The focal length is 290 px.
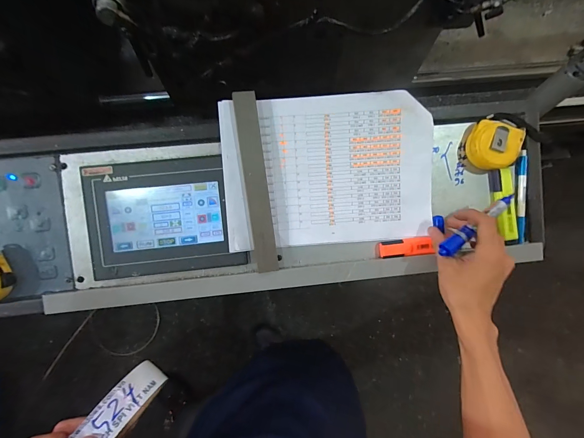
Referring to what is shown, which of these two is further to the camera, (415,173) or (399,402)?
(399,402)

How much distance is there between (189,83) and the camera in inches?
29.06

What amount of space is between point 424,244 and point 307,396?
11.04 inches

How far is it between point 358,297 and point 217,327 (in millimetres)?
635

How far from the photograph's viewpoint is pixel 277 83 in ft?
2.528

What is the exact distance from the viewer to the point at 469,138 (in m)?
0.436

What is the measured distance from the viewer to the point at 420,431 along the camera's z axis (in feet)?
3.873

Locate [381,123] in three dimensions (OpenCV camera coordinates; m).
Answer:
(0.128, -0.136, 0.422)

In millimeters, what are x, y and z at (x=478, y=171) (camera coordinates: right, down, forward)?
(287, -72, 453)

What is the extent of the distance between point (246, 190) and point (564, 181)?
73.49 inches

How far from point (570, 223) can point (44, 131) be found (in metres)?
2.211

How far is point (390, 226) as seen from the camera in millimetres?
443

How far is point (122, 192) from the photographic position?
0.411 m

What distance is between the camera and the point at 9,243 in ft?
1.370

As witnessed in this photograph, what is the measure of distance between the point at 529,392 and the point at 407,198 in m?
1.423

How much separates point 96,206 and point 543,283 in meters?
1.742

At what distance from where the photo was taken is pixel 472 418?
333 millimetres

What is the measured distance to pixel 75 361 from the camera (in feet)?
3.639

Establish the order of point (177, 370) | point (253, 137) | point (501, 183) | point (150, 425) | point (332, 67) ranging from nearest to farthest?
1. point (253, 137)
2. point (501, 183)
3. point (332, 67)
4. point (150, 425)
5. point (177, 370)

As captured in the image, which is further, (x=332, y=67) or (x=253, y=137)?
(x=332, y=67)

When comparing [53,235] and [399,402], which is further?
[399,402]

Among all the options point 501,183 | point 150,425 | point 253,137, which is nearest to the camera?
point 253,137

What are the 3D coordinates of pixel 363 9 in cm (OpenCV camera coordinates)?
(14.2, -41.4, 58.4)
